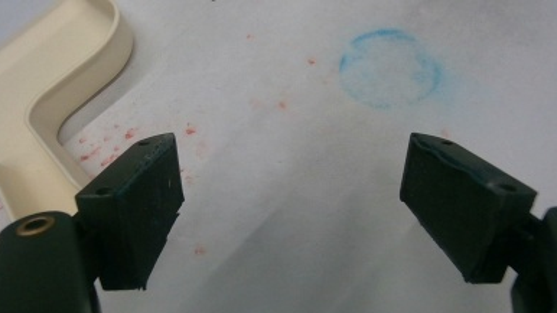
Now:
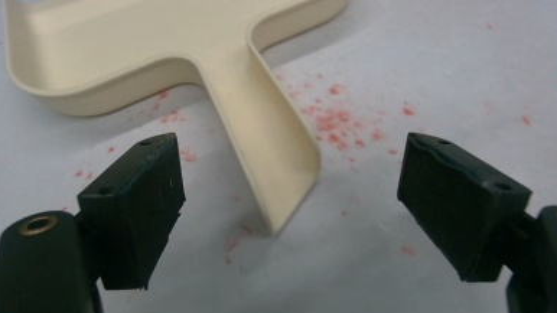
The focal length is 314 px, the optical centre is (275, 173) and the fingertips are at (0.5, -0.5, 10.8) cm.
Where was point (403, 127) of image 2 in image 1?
[186, 147]
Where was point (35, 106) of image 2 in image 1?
out of view
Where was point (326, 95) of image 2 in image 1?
[123, 141]
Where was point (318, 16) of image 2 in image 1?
[104, 74]
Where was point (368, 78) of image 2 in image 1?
[156, 114]
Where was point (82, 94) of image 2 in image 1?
out of view
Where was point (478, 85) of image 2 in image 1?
[243, 88]
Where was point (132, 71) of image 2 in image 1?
out of view
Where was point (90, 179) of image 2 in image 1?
out of view
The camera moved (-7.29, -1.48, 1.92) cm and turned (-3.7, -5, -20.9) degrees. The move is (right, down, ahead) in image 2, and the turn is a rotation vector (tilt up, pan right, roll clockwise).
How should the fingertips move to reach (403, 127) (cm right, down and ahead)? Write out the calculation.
In image 1: (186, 147)
Lens distortion: small
Corrected for the turn = (186, 147) rotated by (3.7, 5, 20.9) degrees = (232, 103)
Shift in x = 232 - 403 = -171 px
Pixels from centre = 232 - 275 = -43 px
Depth = (focal length * move right - pixels from centre * move ahead) / shift = (314 * (-7.29) - (-43) * 1.92) / (-171) = (-2289.06 - (-82.56)) / (-171) = -2206.5 / (-171) = 12.9 cm
Right of the camera = (x - centre x) * depth / focal length = (403 - 275) * 12.9 / 314 = 5.3 cm
Down from the camera = (y - centre y) * depth / focal length = (127 - 173) * 12.9 / 314 = -1.9 cm
Offset = (right, down, depth) - fingertips = (5.3, -1.9, 12.9) - (0.5, -0.5, 10.8) = (4.8, -1.4, 2.1) cm
Would the fingertips close on that exact spot? no
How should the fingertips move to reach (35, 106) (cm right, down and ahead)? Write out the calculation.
In image 1: out of view, so can't triangulate
Depth by eye: about 15.2 cm
Right of the camera: about -11.8 cm
Down from the camera: about -3.3 cm
Offset = (right, down, depth) - fingertips = (-11.8, -3.3, 15.2) - (0.5, -0.5, 10.8) = (-12.3, -2.8, 4.4) cm
Would the fingertips close on that exact spot? no
